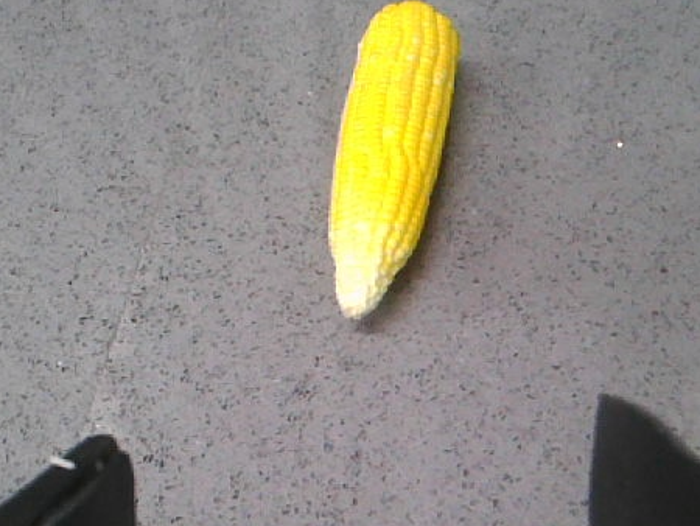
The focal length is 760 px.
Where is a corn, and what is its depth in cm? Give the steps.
Location: (394, 122)
Endpoints: (338, 150), (436, 169)
Span in pixels = sqrt((436 - 338)^2 + (169 - 150)^2) = 100 px
True span: about 4.5 cm
Distance = focal length * true span / span in pixels = 760 * 4.5 / 100 = 34.2 cm
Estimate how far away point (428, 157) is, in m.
0.344
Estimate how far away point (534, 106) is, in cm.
41.3
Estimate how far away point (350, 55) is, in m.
0.445
